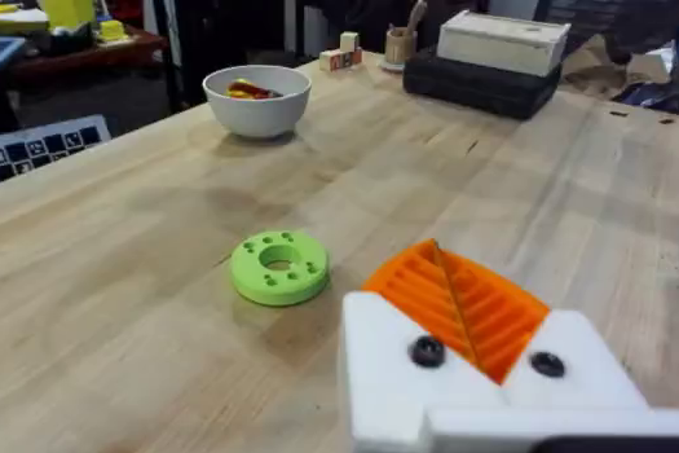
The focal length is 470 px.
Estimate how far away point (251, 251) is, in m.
0.440
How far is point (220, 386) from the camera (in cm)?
34.0
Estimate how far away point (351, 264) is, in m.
0.454
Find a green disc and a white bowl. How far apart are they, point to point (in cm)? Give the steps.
Green disc: pixel (280, 258), depth ≈ 44.7 cm
White bowl: pixel (256, 118), depth ≈ 62.1 cm
Difference across the image ≈ 18.2 cm
Depth difference = 62.1 − 44.7 = 17.4 cm
Distance = √(difference across the image² + depth difference²) = √(18.2² + 17.4²) = 25.2 cm
